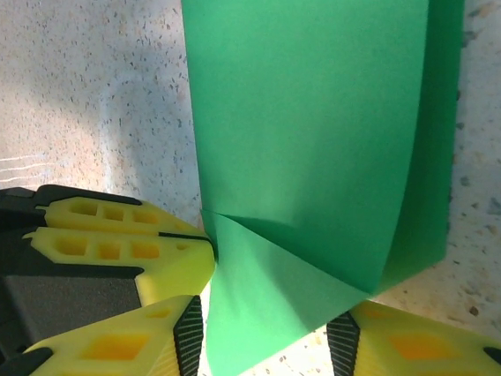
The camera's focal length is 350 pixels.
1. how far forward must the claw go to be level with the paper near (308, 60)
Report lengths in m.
The paper near (308, 60): 0.030 metres.
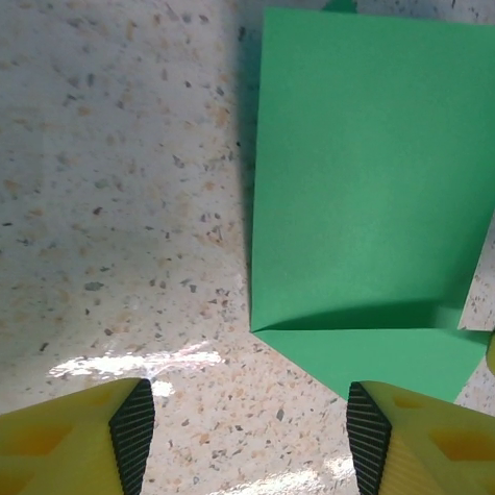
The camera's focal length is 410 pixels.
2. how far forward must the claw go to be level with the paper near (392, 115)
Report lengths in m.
The paper near (392, 115): 0.070 metres.
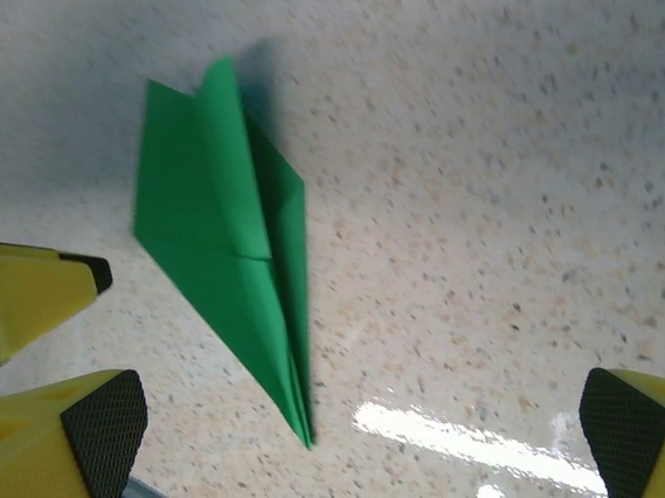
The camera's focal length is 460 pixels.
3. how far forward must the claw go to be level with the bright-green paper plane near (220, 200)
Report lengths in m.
The bright-green paper plane near (220, 200): 0.145 metres.
